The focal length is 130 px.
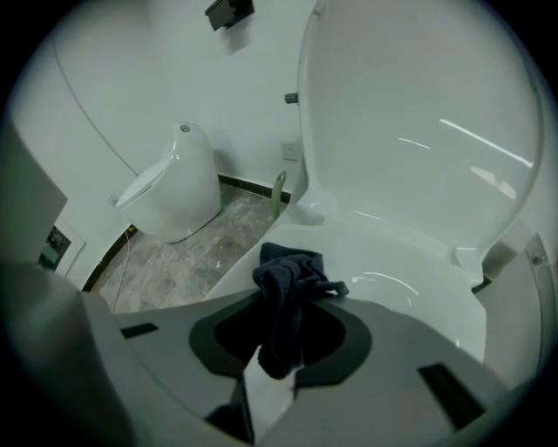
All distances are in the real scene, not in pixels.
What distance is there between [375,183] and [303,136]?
0.118m

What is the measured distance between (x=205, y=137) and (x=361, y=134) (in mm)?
806

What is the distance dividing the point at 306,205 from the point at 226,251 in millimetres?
623

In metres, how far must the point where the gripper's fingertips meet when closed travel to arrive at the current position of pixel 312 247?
0.064

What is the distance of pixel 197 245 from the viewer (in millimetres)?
728

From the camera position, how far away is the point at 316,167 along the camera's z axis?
185 mm

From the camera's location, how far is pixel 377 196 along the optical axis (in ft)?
0.512

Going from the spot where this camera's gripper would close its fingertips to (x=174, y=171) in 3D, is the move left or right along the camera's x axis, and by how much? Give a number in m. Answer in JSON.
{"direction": "left", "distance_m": 0.517}

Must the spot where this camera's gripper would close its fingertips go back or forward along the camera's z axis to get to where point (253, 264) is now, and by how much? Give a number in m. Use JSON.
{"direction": "forward", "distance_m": 0.036}

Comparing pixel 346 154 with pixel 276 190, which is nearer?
pixel 346 154

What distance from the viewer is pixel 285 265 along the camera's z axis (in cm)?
10.3

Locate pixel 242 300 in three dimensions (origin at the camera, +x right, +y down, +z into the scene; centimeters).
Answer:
(-2.6, 5.1, 7.9)

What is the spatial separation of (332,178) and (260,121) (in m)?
0.589

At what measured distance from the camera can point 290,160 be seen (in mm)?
608

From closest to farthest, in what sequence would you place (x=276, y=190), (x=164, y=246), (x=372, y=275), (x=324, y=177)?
(x=372, y=275), (x=324, y=177), (x=276, y=190), (x=164, y=246)

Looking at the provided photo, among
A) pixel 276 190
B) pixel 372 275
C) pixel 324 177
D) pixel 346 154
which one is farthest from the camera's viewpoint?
pixel 276 190

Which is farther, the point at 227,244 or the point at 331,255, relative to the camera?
the point at 227,244

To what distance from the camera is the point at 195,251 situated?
700 millimetres

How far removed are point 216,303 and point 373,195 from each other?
210 millimetres

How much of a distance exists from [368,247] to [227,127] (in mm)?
921

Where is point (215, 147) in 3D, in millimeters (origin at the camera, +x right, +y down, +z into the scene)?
(-510, -593, 872)

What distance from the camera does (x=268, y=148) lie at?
2.071ft

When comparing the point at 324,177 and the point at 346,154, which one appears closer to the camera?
the point at 346,154

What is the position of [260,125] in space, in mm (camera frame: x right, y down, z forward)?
(-106, -489, 554)

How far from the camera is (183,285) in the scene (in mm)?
563

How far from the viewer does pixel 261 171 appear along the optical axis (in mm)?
782

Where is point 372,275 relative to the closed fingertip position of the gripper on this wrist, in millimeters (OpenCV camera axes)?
(113, 6, 24)
